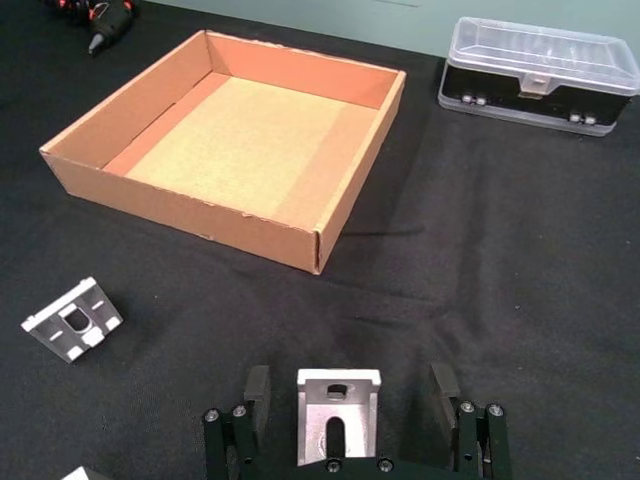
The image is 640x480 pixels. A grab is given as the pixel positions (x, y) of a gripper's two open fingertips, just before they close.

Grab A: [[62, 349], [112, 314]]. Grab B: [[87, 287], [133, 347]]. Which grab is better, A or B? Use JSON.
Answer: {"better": "B", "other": "too_narrow"}

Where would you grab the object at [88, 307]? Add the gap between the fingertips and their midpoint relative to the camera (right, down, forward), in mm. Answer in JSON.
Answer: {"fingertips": [[74, 316], [102, 347]], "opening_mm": 28, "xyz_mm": [-122, 48, 206]}

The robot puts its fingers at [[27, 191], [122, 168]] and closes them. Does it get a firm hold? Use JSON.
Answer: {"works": true}

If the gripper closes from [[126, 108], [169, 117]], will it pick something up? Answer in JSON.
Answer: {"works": true}

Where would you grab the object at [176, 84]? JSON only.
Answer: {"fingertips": [[332, 178], [374, 208]]}

